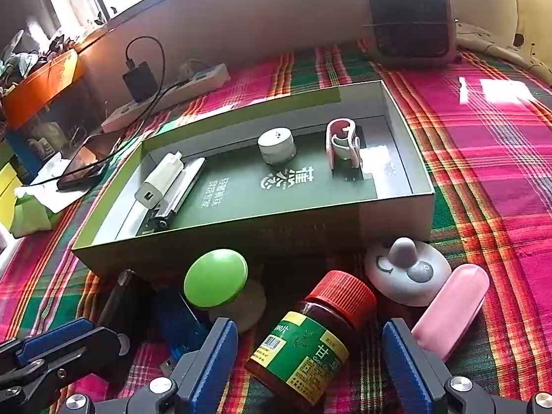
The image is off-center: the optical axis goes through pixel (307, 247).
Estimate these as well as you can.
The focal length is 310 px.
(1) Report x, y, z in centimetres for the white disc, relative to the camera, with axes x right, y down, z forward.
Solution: (-2.2, -7.6, 22.1)
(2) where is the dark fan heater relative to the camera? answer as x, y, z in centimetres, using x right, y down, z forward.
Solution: (12.3, -27.4, 27.7)
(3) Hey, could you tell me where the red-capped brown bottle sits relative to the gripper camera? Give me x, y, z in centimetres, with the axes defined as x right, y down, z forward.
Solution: (0.3, 3.6, 11.0)
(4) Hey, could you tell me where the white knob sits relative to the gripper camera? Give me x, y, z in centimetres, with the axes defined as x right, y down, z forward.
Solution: (4.3, 0.7, 12.7)
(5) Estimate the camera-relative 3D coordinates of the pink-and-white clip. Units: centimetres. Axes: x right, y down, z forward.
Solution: (2.6, -7.5, 21.2)
